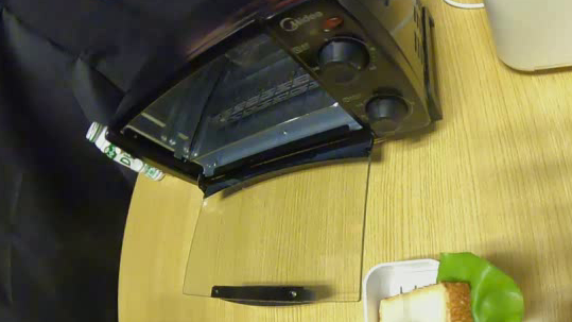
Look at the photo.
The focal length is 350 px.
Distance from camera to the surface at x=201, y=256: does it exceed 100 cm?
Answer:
No
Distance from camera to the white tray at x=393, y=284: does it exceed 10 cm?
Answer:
Yes
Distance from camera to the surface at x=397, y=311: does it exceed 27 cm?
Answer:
No
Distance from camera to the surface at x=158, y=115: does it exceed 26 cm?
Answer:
Yes
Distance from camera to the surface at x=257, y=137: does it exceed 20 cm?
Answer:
Yes
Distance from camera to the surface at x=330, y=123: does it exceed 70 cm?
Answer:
No
